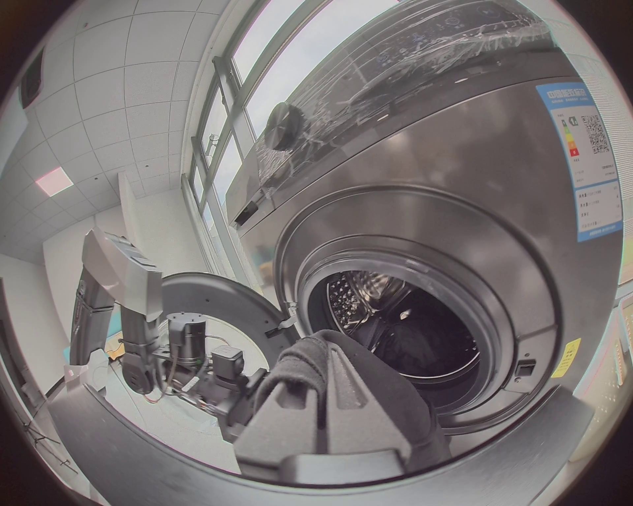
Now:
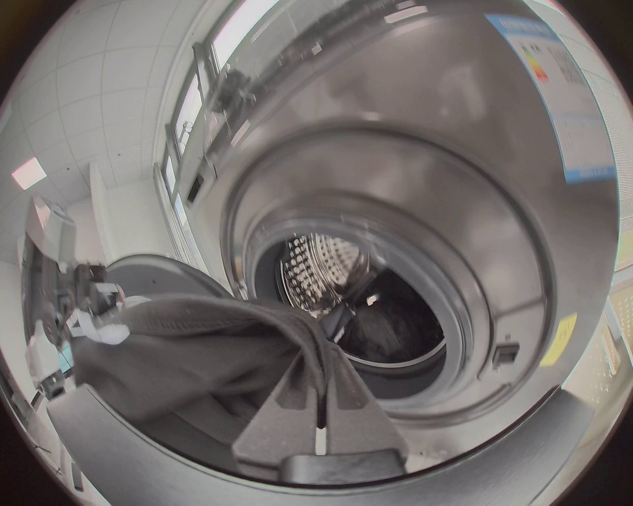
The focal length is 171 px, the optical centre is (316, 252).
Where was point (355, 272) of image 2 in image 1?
[389, 287]
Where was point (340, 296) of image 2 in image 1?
[374, 310]
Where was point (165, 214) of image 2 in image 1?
[193, 222]
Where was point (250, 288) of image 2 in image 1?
[301, 307]
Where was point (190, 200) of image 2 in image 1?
[238, 222]
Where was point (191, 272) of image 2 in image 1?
[242, 291]
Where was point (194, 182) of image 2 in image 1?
[244, 208]
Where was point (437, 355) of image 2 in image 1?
[470, 368]
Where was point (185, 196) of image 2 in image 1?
[230, 216]
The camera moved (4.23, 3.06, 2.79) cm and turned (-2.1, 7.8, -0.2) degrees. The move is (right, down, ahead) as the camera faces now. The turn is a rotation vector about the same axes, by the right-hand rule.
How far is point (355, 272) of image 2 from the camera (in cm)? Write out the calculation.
Same point in image 1: (389, 287)
Lens distortion: small
Without the rotation = (389, 287) rotated by (2.1, -7.8, 0.2) degrees = (362, 279)
Shift in x = 362 − 355 = 7 px, too small to triangulate
Depth ≈ 50.8 cm
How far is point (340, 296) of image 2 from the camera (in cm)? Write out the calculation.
Same point in image 1: (374, 310)
Lens distortion: small
Without the rotation = (374, 310) rotated by (2.1, -7.8, 0.2) degrees = (348, 301)
Shift in x = 348 − 340 = 8 px, too small to triangulate
Depth ≈ 58.2 cm
